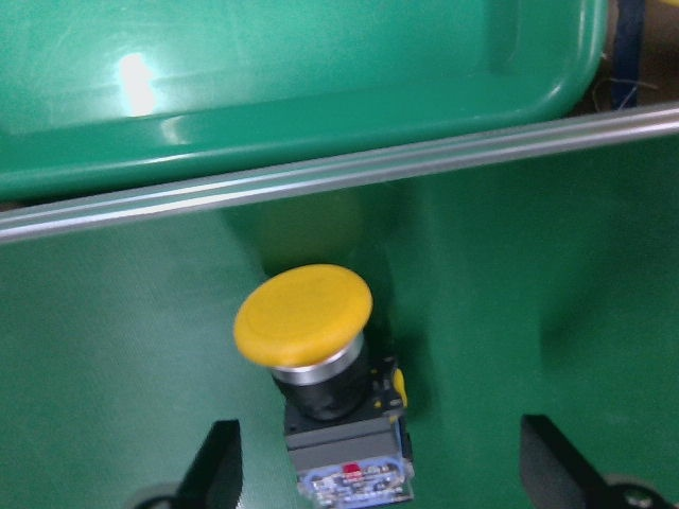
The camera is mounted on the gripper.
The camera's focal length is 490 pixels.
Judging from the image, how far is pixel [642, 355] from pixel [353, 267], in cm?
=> approx. 10.1 centimeters
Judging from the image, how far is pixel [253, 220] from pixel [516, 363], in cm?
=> approx. 9.8 centimeters
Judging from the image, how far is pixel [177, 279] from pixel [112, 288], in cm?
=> approx. 2.2 centimeters
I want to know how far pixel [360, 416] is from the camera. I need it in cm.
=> approx. 14.8 centimeters
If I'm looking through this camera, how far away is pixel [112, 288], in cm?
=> approx. 15.6 centimeters
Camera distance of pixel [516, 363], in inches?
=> approx. 6.5 inches
